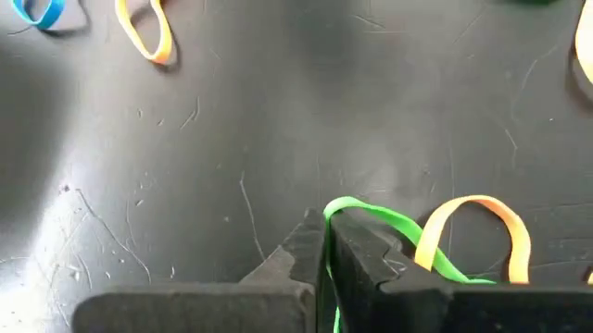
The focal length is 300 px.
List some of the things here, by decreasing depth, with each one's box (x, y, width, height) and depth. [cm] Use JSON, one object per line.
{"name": "orange rubber band", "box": [115, 0, 57, 64], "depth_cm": 16.4}
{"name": "orange rubber band", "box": [414, 195, 117, 89], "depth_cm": 12.0}

